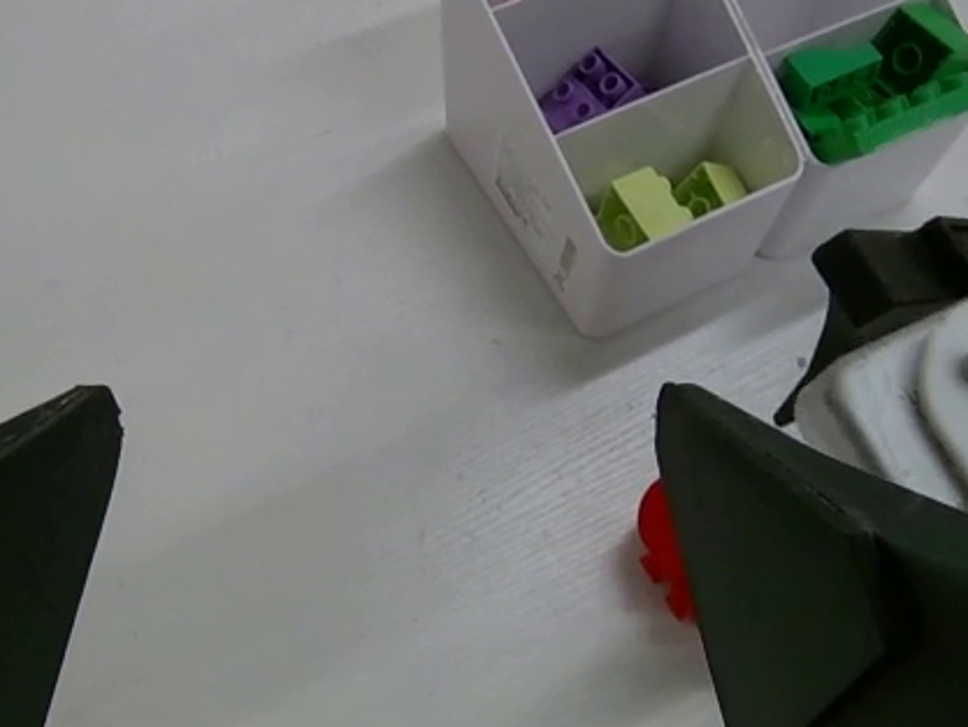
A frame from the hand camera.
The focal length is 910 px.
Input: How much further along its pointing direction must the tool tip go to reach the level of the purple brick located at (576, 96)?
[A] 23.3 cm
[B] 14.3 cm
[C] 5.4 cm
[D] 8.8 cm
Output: [A]
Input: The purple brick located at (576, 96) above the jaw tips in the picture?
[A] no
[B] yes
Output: [B]
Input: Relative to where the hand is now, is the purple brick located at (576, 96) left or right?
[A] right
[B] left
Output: [A]
